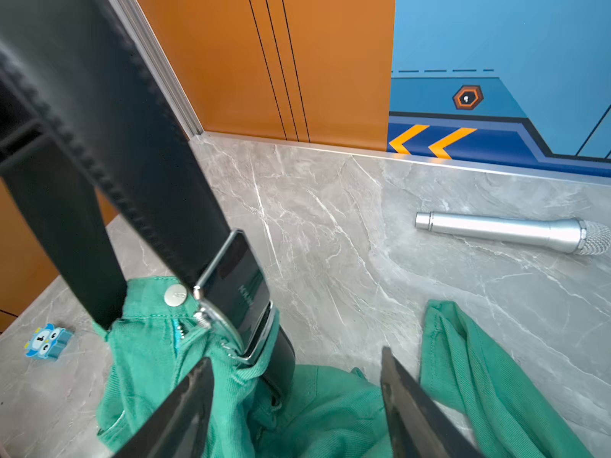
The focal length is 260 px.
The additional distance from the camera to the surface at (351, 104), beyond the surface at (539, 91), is 0.14 m.
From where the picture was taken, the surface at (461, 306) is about 0.37 m away.
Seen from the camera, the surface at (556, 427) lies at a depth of 0.26 m.
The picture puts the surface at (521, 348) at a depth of 0.33 m.
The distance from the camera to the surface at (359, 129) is 0.60 m.
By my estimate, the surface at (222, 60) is 0.61 m from the camera.
